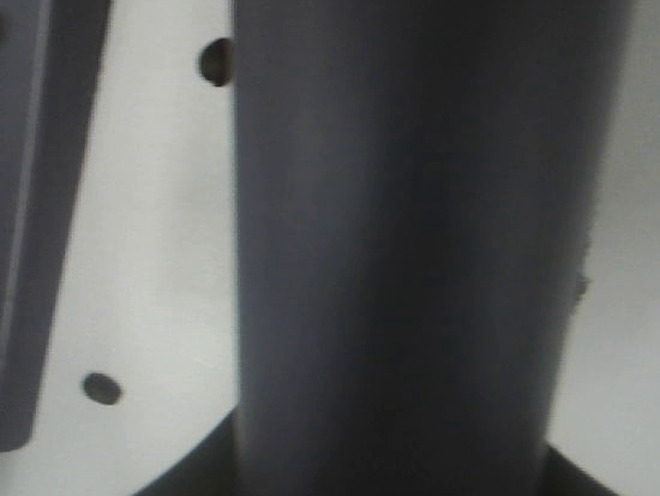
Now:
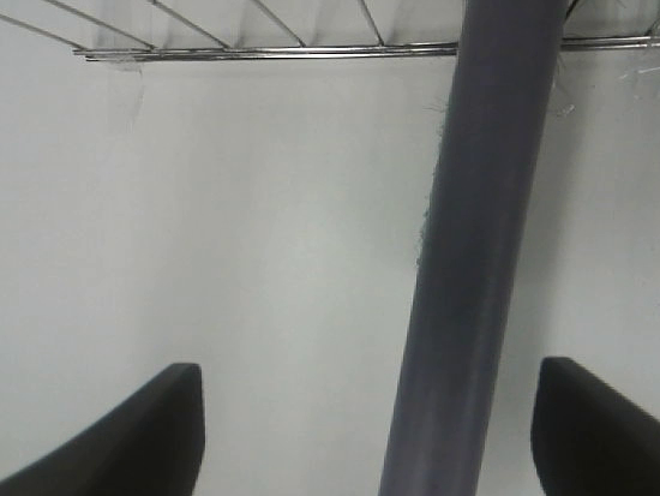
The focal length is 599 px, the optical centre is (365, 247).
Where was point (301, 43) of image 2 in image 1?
out of view
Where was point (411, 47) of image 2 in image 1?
out of view
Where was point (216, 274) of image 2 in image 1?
out of view
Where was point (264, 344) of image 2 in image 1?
out of view
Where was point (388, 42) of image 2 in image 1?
out of view
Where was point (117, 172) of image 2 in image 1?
out of view
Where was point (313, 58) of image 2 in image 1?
out of view
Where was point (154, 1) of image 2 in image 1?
out of view
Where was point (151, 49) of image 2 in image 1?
out of view
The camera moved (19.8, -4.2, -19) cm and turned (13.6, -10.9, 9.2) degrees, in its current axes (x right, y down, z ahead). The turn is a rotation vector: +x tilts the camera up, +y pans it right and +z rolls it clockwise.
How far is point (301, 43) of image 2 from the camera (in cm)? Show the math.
In image 1: out of view, so can't triangulate
Estimated depth: about 27.5 cm
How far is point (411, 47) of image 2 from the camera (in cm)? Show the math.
In image 1: out of view, so can't triangulate
Estimated depth: about 26.8 cm
